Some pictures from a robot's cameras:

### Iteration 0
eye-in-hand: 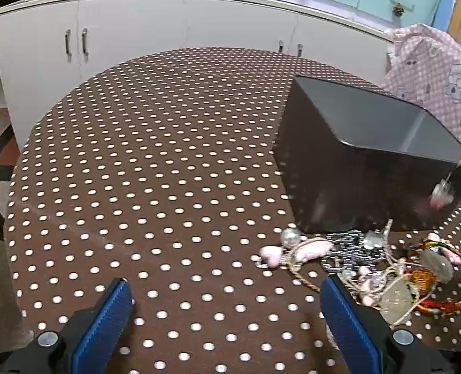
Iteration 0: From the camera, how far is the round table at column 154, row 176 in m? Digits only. 0.193

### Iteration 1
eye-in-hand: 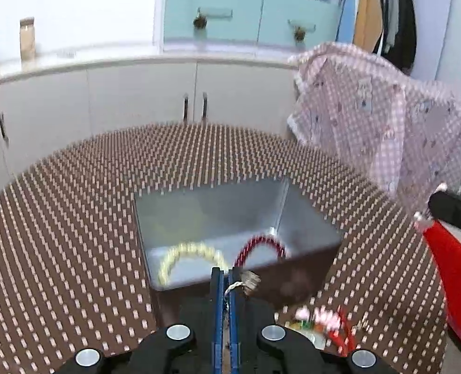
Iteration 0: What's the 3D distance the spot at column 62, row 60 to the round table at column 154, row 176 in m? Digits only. 0.999

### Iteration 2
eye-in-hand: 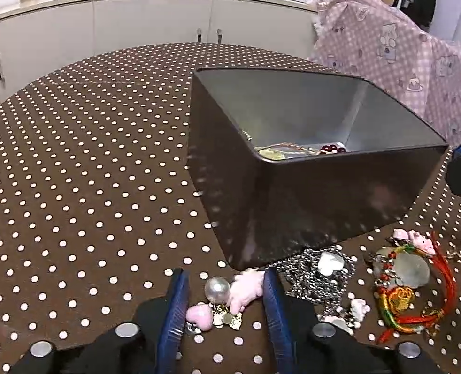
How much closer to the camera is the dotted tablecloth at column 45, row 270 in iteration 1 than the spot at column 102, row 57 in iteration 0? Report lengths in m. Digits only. 0.671
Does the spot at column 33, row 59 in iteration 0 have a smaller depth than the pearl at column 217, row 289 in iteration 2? No.
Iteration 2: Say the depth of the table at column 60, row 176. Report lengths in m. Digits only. 0.170
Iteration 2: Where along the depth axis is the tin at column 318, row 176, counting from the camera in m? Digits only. 0.110
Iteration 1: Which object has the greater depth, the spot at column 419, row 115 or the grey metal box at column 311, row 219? spot at column 419, row 115
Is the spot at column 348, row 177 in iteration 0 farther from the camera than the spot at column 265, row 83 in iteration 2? No.
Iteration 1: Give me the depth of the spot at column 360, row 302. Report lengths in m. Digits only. 0.236
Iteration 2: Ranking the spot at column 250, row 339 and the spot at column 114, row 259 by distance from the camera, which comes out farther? spot at column 114, row 259
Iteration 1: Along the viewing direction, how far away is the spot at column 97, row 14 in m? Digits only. 1.066
